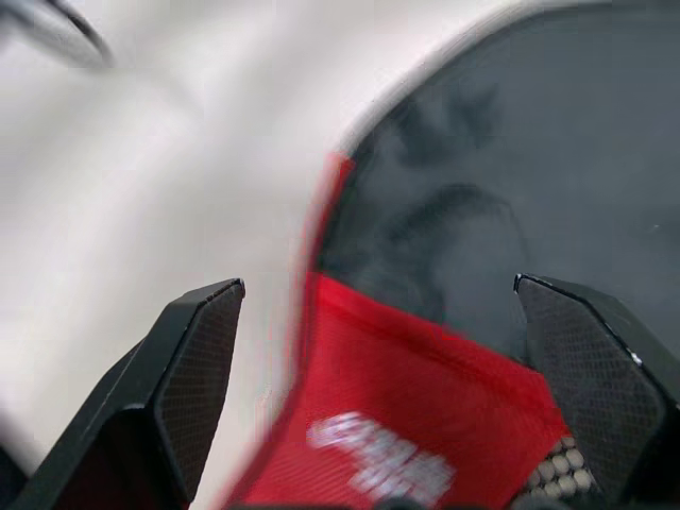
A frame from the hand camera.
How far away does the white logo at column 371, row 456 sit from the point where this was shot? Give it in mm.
130 mm

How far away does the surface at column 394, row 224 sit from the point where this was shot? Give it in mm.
166 mm

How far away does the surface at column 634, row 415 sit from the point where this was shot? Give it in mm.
63 mm

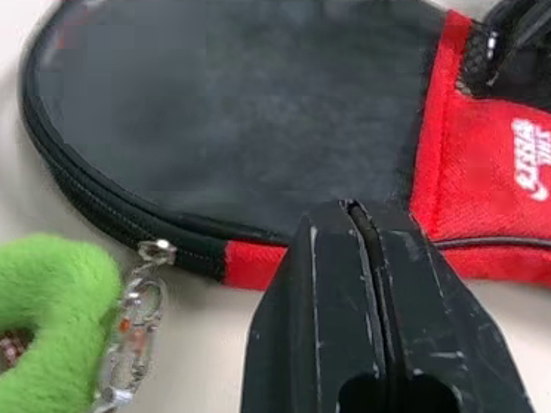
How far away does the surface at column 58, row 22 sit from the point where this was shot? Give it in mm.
225 mm

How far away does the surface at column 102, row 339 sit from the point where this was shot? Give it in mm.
150 mm

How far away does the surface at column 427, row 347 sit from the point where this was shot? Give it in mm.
63 mm

